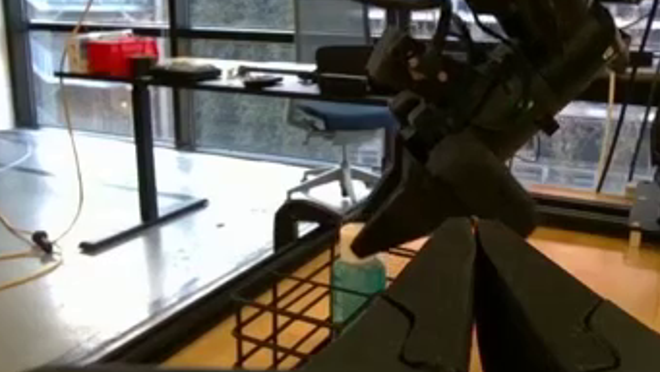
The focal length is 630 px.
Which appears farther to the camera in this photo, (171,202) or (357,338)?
(171,202)

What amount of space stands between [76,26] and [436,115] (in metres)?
4.627

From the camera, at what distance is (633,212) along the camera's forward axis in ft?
2.363

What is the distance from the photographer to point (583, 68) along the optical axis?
360 mm

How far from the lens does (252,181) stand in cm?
384.2

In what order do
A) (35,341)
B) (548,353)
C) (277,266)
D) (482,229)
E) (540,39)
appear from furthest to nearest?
(35,341)
(277,266)
(540,39)
(482,229)
(548,353)

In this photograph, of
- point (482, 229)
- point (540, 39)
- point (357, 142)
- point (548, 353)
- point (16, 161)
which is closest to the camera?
point (548, 353)

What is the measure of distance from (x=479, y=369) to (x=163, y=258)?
2.507 meters

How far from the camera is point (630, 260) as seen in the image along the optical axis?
0.641 m

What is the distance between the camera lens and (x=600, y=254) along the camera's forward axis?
66.1 cm

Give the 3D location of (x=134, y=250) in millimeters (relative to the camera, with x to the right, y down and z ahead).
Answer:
(-836, 275, 2884)

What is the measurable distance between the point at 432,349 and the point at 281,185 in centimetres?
374.3

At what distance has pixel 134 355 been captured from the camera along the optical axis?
47.4cm

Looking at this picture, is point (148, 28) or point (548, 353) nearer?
point (548, 353)

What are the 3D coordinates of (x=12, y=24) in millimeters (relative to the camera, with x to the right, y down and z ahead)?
(-2254, -1170, 4711)

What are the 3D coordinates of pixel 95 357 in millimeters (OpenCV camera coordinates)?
(-155, 114, 454)

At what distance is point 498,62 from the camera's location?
1.193ft

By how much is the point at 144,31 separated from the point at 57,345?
104.93 inches

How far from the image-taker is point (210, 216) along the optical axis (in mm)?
3299

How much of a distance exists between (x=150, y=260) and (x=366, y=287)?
2.516 m

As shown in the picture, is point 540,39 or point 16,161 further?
point 16,161

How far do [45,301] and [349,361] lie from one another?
2.634 metres

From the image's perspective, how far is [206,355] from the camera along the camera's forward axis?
1.641ft
